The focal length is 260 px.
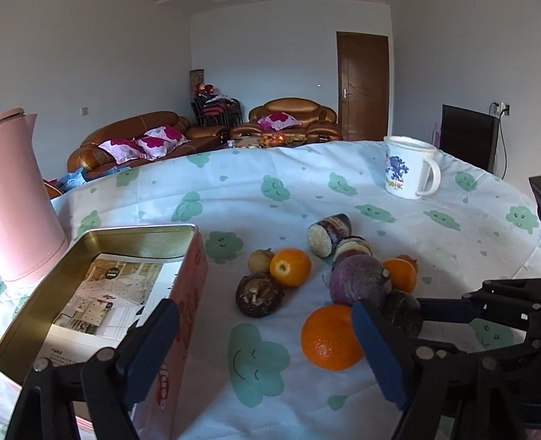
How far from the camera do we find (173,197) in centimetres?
38.4

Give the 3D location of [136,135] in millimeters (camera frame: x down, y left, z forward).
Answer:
(-1009, 1547, 2547)

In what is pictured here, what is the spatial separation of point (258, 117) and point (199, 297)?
3922 mm

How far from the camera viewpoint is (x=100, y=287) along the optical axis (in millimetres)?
220

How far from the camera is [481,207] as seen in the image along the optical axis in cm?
33.3

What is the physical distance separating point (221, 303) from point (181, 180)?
0.259 meters

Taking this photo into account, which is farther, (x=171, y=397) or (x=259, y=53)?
(x=259, y=53)

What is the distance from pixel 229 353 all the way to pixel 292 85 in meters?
4.375

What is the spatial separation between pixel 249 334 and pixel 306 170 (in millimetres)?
329

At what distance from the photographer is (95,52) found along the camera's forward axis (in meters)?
1.938

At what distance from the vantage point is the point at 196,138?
3153 mm

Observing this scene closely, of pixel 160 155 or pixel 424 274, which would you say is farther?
pixel 160 155

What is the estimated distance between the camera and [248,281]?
0.205m

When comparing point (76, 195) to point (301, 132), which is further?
point (301, 132)

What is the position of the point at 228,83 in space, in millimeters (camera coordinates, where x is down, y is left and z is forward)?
(-2422, 729, 3978)

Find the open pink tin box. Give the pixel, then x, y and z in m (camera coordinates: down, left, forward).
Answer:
(98, 274), at (0.060, 0.196, 0.236)

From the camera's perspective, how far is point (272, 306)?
192 millimetres

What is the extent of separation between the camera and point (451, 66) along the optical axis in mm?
1730
